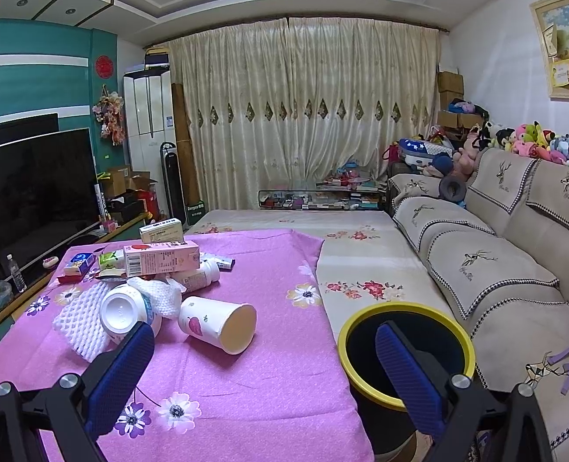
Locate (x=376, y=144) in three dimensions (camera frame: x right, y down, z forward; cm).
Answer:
(98.2, -93.1, 264.9)

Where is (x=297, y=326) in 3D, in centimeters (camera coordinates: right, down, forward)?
(1.9, 13.1, 35.6)

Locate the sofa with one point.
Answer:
(529,269)

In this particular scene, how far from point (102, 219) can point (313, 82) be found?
2.404 m

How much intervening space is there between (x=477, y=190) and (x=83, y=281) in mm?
2267

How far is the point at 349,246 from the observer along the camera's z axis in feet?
5.925

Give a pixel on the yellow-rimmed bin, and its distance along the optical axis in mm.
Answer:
(439, 335), 399 mm

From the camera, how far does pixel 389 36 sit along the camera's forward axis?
84.73 inches

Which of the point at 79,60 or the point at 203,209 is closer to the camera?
the point at 79,60

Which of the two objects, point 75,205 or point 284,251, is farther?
point 75,205

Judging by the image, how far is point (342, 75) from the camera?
242.8 cm

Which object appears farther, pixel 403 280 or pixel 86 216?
pixel 86 216

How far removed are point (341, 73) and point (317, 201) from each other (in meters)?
1.408

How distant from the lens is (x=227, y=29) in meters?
2.324

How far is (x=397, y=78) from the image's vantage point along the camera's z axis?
2330mm

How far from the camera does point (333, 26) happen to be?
2204 mm

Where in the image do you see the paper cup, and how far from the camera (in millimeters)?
(218, 322), 280 millimeters

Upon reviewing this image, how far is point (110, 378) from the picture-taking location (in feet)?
0.209

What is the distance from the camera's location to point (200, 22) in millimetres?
2242

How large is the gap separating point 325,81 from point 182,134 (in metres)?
1.644
